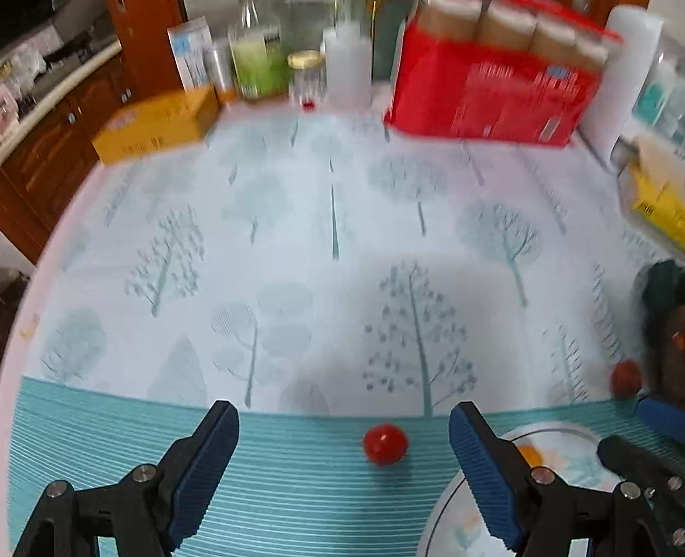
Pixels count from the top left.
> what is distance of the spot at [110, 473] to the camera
180 millimetres
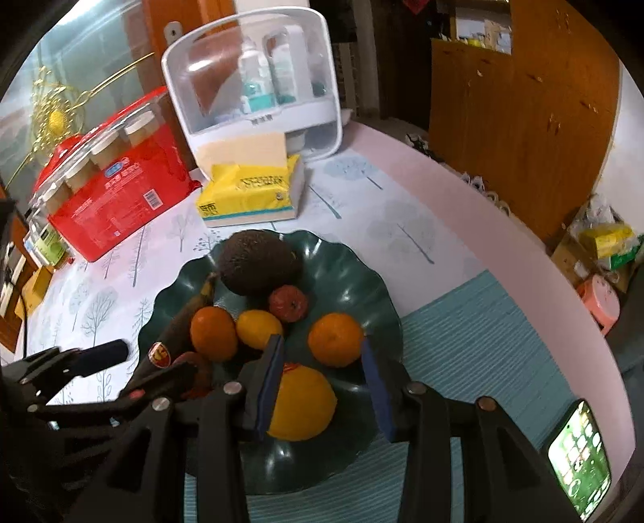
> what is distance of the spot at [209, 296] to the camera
195 millimetres
